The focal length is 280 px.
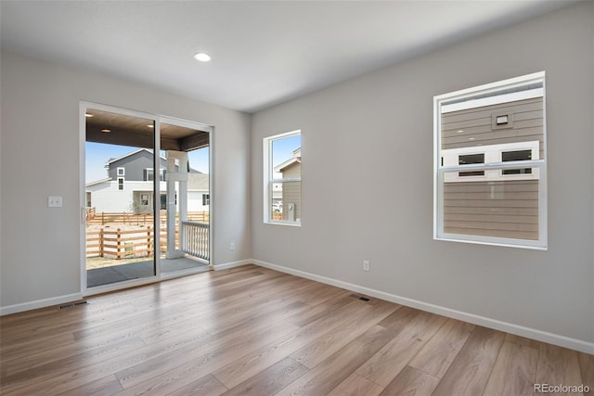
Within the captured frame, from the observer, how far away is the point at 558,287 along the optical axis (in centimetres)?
220

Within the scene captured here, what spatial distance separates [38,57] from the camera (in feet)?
9.57

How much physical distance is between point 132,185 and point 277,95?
2.39 m

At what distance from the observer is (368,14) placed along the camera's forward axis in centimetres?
226

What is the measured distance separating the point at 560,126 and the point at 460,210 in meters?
1.02

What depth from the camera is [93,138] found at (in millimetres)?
3406

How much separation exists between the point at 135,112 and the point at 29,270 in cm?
218

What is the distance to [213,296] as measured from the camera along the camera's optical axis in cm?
334

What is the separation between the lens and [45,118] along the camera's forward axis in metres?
3.01

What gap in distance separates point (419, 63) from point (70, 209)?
423cm

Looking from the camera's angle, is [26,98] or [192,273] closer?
[26,98]

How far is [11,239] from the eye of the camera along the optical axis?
9.26 feet

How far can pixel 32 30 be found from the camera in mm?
2441

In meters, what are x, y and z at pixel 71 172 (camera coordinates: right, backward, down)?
(-2.60, -3.18, -0.29)

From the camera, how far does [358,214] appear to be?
11.4ft

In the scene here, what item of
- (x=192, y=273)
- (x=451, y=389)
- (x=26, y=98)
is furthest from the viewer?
(x=192, y=273)

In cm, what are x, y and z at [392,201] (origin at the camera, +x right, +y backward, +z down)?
(109, -315, 4)

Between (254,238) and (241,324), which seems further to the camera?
(254,238)

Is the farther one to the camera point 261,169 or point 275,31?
point 261,169

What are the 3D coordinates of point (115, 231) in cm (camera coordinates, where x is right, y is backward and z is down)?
(-240, -363, 44)

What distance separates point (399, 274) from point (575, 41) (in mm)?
2502

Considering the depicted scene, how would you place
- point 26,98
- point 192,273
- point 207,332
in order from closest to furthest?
point 207,332, point 26,98, point 192,273

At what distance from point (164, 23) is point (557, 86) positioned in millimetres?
3292
